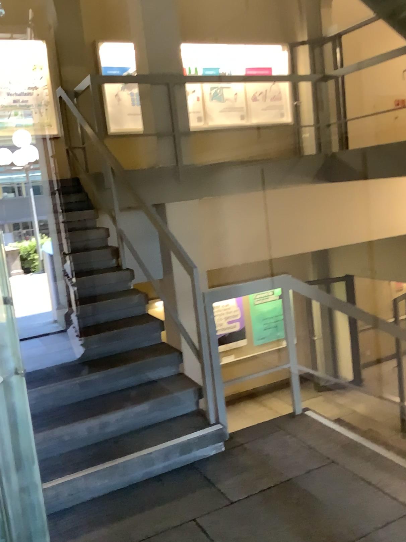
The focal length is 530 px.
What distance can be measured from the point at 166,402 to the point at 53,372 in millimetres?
759

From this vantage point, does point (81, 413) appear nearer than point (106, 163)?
Yes

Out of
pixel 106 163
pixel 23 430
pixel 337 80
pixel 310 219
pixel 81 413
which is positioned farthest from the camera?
pixel 106 163

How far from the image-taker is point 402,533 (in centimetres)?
233

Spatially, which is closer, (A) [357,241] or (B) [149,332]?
(A) [357,241]

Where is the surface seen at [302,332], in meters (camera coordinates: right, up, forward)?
(0.64, -0.39, 3.41)

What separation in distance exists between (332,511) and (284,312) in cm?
123

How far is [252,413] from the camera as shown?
3.64 metres

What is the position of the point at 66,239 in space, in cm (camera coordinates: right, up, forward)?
(-121, 28, 474)

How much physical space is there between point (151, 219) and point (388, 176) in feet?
5.18

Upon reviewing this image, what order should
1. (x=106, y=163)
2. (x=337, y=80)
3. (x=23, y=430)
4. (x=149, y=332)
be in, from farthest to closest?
1. (x=106, y=163)
2. (x=149, y=332)
3. (x=337, y=80)
4. (x=23, y=430)

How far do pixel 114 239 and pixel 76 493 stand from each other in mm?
2182

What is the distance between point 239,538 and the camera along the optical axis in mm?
2417

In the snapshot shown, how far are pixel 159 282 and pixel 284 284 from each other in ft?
2.94

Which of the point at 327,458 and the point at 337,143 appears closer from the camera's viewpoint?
the point at 337,143

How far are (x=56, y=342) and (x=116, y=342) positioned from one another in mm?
420

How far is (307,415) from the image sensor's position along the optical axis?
3484mm

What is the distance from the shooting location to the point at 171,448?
3075 millimetres

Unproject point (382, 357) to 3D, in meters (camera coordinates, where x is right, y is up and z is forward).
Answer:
(0.95, -0.45, 2.80)

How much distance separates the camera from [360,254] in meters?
2.85

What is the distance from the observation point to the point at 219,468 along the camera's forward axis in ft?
10.0

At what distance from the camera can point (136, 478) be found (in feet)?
9.75

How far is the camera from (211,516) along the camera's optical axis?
261 cm
